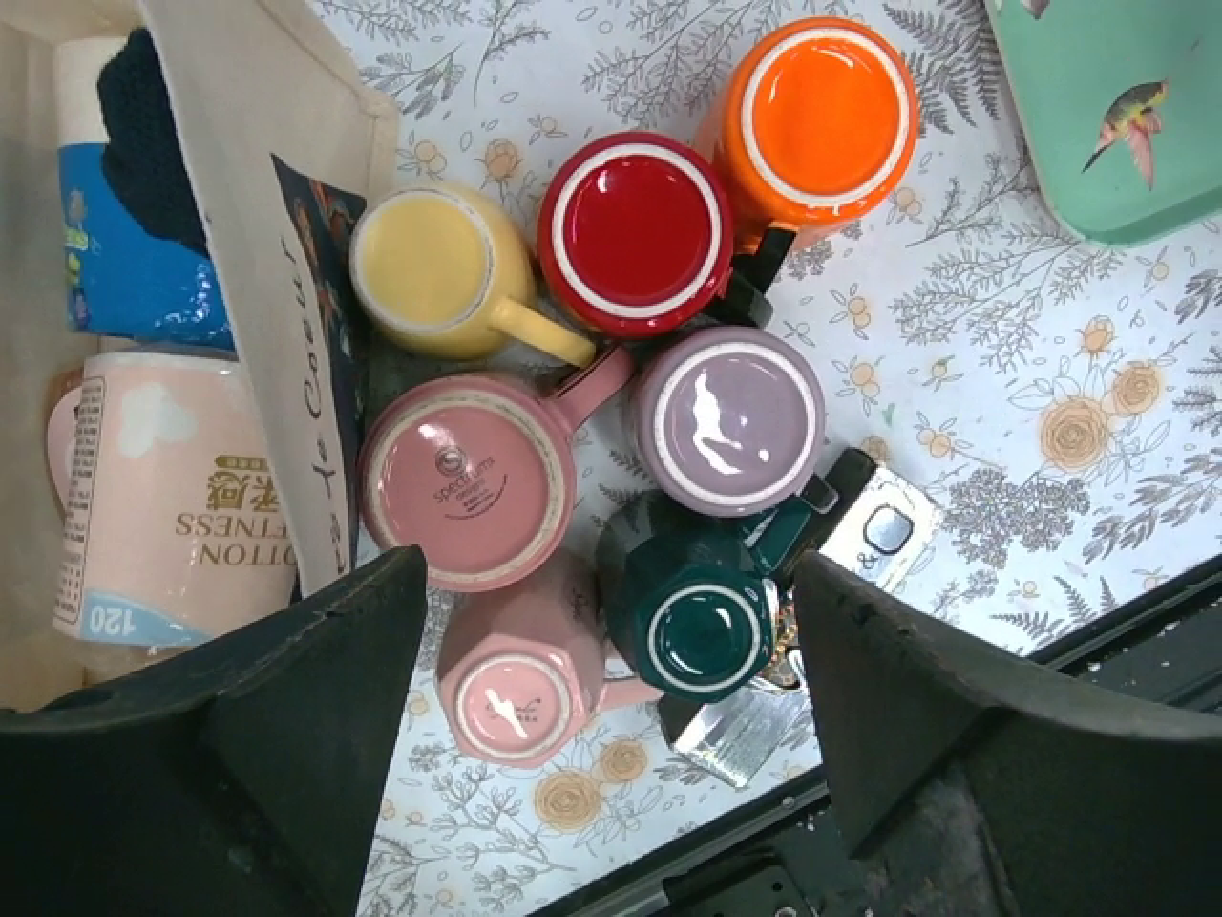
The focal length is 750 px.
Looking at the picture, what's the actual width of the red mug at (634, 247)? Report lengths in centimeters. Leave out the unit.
8.0
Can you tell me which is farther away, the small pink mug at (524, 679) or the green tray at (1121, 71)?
green tray
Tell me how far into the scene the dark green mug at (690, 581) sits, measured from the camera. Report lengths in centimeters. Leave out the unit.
30.2
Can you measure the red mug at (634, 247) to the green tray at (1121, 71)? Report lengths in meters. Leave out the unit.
0.289
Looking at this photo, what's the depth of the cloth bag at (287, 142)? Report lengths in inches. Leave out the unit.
10.0
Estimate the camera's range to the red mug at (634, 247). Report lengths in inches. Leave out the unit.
12.1
